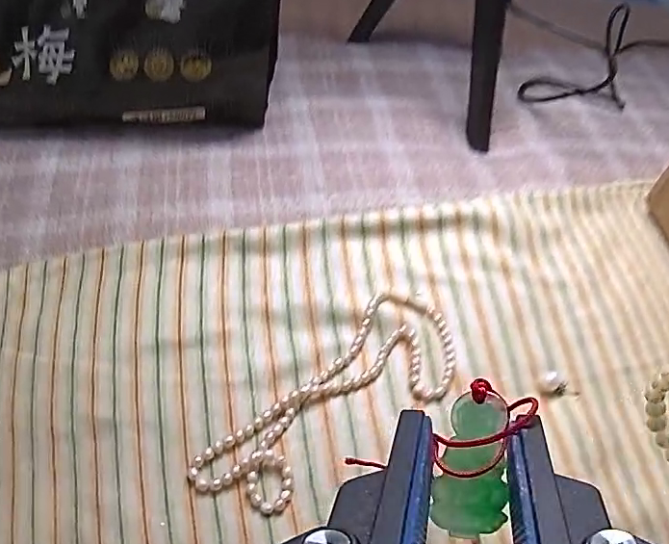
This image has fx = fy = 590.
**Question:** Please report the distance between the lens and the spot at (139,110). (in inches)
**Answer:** approx. 11.8 in

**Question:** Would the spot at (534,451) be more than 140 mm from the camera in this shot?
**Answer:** no

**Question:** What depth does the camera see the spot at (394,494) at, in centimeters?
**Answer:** approx. 9.1 cm

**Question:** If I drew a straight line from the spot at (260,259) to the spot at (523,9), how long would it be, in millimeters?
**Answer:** approx. 342 mm

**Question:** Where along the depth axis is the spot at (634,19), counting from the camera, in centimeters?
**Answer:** approx. 48.1 cm

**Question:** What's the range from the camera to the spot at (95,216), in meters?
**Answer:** approx. 0.275 m

